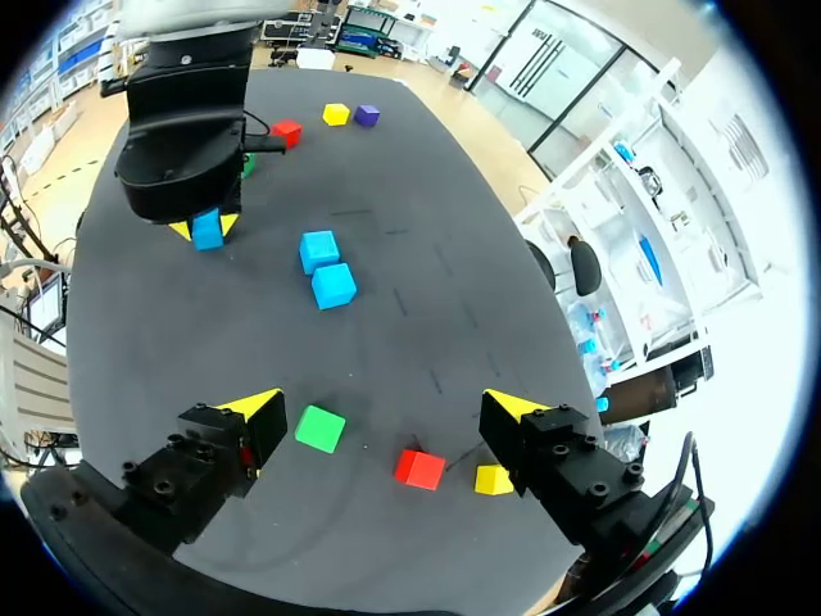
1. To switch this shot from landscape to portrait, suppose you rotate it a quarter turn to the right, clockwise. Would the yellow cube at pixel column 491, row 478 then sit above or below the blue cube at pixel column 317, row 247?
Below
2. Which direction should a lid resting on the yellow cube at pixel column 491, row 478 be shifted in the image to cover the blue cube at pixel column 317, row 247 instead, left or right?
Left
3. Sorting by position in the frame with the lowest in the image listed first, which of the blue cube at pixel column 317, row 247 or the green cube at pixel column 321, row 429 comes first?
The green cube
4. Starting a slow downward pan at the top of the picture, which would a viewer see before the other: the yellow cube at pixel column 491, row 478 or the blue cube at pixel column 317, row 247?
The blue cube
